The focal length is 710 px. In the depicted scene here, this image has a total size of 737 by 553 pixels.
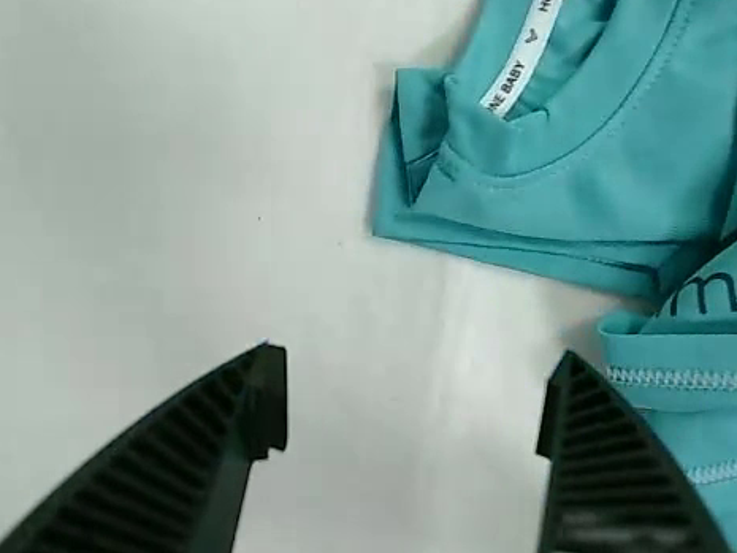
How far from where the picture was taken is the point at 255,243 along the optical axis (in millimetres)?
286

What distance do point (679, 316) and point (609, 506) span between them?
0.522 ft

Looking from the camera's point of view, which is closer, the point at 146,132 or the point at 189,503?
the point at 189,503

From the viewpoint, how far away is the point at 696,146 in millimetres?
249

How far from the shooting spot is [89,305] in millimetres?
303

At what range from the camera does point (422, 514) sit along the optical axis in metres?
0.279

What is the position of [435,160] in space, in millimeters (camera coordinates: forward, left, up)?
(249, -23, 40)

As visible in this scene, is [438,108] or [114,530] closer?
[114,530]

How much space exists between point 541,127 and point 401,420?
0.394ft

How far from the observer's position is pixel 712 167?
24.9 cm

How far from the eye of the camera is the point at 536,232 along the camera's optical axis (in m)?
0.253

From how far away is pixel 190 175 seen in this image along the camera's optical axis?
11.40 inches

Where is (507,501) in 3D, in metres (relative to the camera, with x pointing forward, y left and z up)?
(0.272, -0.051, -0.083)

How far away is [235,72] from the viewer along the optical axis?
0.283m

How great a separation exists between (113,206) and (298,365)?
104 millimetres

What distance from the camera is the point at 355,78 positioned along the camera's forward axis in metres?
0.274

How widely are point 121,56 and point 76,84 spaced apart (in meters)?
0.024

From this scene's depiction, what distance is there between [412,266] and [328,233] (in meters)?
0.035

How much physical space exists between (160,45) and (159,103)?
24 millimetres

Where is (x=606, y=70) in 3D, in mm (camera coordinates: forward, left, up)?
(252, -82, 71)

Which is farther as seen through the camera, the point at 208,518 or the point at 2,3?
the point at 2,3
